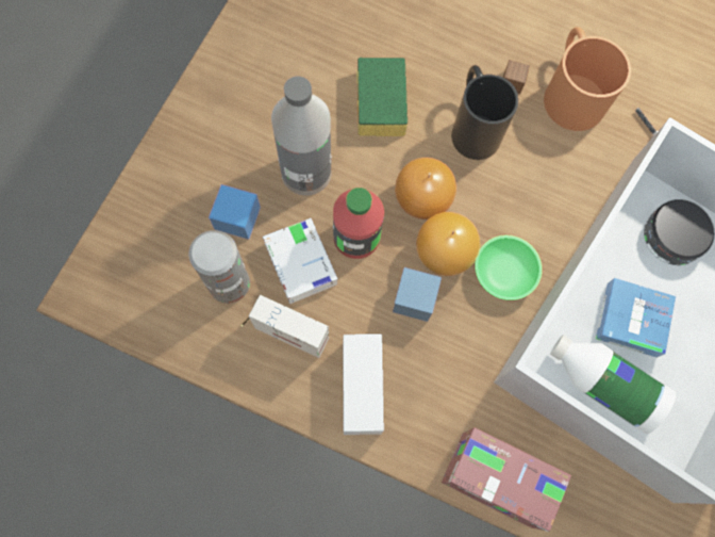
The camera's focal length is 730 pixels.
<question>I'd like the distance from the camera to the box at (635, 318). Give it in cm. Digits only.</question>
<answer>91.8</answer>
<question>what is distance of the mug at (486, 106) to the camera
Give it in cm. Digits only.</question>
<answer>99.9</answer>
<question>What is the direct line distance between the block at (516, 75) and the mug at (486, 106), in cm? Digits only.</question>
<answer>6.8</answer>
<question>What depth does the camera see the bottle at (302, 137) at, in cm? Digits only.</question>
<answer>83.8</answer>
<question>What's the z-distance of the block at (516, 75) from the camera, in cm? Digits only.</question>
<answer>101.7</answer>
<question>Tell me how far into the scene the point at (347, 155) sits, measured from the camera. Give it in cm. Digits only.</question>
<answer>100.8</answer>
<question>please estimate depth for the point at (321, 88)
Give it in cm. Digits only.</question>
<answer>103.7</answer>
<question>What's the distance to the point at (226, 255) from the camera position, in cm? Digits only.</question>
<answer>82.2</answer>
